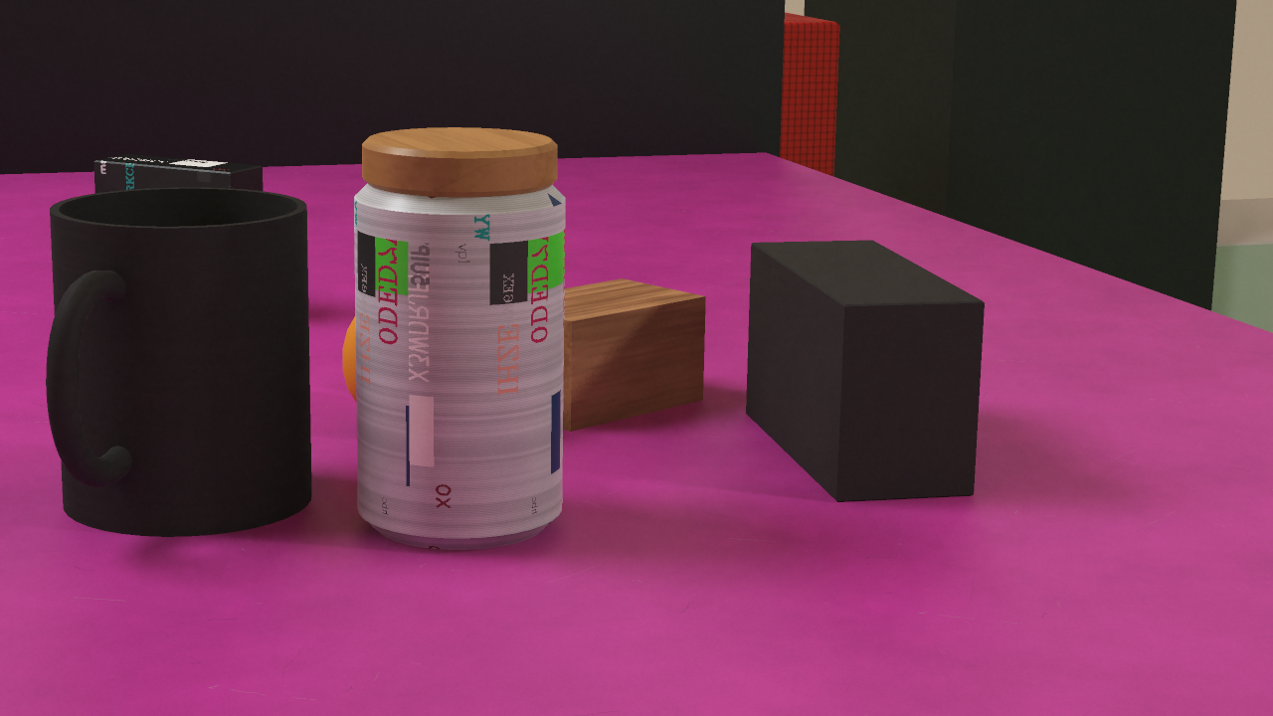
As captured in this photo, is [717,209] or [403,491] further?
[717,209]

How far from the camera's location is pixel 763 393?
87.9cm

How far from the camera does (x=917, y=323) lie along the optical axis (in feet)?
2.546

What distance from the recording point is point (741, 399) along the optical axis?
0.933 metres

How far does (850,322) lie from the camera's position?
2.528 ft

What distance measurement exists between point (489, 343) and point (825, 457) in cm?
15.6

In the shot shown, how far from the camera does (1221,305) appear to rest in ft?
10.775

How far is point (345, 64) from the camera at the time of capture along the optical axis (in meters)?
1.588

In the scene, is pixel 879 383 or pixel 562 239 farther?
pixel 879 383

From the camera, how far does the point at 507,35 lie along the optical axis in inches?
63.89

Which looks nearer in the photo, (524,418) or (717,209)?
(524,418)

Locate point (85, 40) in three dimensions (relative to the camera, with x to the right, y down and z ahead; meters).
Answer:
(-0.393, -0.227, 1.524)

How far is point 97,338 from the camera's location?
722 millimetres

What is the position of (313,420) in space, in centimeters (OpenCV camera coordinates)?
(-13.4, 2.6, 88.6)

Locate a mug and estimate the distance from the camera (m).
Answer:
(180, 359), 0.719 m

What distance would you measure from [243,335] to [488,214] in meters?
0.099

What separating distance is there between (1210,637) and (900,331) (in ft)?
0.568

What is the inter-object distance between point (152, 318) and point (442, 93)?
921 millimetres
